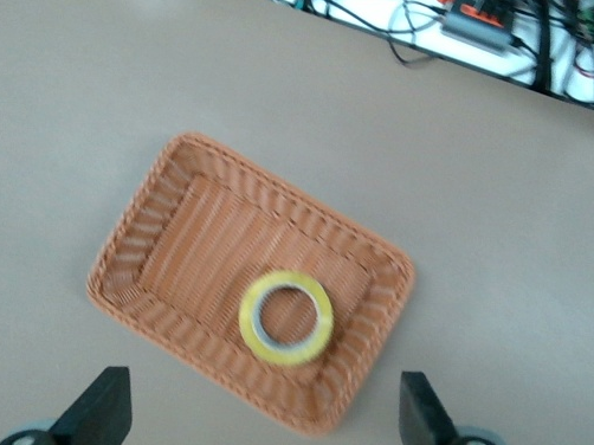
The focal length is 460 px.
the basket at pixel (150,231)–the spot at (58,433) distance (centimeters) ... 50.0
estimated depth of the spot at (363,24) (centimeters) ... 63.4
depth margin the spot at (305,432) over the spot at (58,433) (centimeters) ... 41.4
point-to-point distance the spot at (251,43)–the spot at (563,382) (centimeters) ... 61.2
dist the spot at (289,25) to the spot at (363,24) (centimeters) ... 10.3
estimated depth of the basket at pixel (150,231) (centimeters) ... 59.5
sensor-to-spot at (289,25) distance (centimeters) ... 63.6
